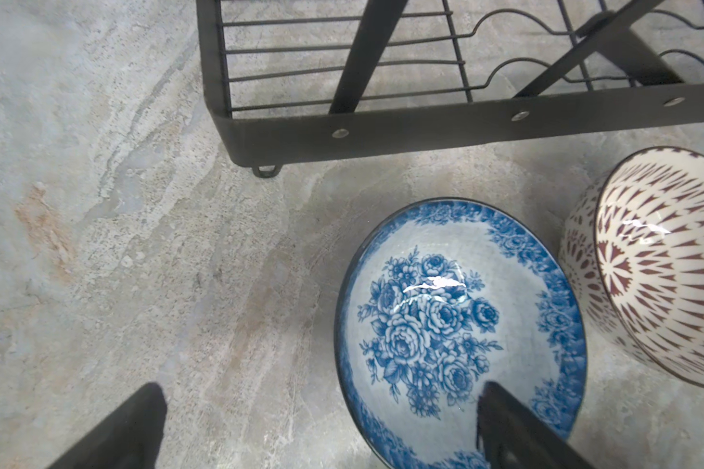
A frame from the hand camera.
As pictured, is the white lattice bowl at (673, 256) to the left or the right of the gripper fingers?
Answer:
Right.
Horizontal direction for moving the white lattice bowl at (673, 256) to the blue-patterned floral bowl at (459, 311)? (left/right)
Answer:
Left.
